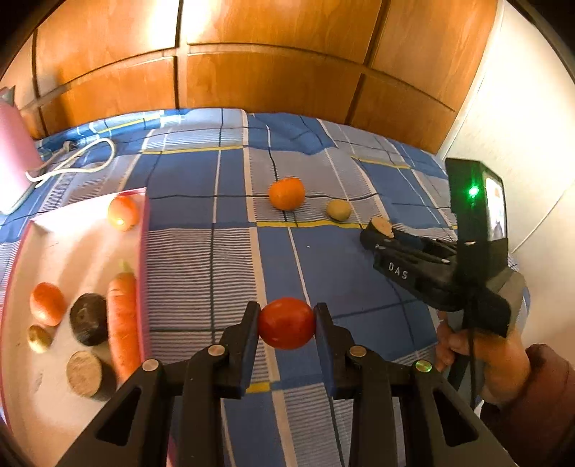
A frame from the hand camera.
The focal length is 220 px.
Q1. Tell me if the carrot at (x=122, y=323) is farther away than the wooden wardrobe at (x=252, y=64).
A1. No

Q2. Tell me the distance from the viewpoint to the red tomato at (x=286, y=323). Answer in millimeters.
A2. 104 mm

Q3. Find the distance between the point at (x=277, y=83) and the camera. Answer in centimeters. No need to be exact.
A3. 36 cm

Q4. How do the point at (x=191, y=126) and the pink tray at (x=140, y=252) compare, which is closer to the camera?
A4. The pink tray at (x=140, y=252)

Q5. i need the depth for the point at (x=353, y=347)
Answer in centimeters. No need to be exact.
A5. 8 cm

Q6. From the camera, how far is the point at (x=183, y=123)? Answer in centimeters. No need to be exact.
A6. 33 cm

